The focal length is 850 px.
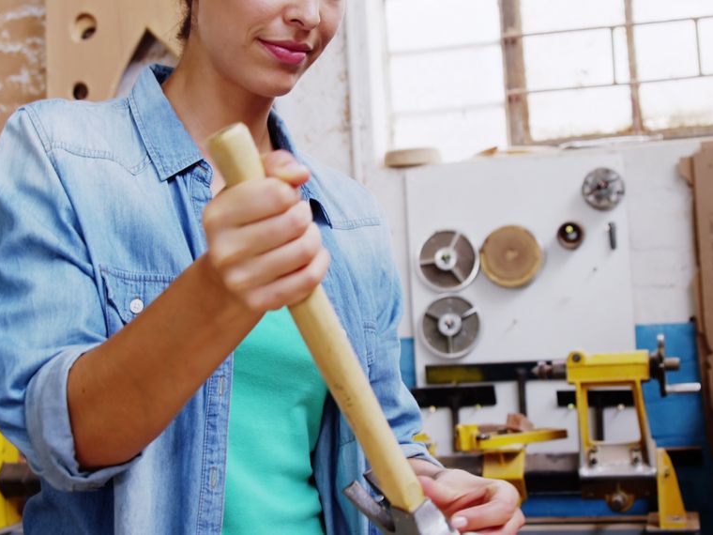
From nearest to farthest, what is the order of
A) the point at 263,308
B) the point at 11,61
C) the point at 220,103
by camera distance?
the point at 263,308 → the point at 220,103 → the point at 11,61

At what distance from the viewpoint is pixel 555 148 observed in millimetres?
3273

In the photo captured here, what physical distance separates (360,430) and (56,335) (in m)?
0.27

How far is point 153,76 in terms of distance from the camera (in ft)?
3.24

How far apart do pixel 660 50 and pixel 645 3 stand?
0.66 feet

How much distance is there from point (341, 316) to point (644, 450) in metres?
1.92

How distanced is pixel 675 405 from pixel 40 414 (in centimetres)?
280

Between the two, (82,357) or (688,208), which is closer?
(82,357)

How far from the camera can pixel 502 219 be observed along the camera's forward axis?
3.23 metres

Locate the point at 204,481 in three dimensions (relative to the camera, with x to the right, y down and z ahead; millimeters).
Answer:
(-148, 208, 829)

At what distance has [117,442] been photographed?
67 cm

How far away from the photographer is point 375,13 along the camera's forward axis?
11.7ft

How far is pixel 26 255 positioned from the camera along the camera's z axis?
2.45 feet

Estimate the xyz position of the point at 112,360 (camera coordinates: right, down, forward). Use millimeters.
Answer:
(-181, 69, 631)

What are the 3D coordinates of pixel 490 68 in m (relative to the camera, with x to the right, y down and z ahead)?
(0.56, -0.84, 3.57)

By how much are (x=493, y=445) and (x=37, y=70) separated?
2434mm

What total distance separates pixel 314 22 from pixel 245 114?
0.49 feet

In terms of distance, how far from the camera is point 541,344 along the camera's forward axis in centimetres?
315

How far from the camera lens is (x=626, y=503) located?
2562 mm

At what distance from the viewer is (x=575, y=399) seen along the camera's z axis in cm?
307

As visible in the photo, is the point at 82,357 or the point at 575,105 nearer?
the point at 82,357

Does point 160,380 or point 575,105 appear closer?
point 160,380

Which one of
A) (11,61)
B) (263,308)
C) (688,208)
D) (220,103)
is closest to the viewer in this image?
(263,308)
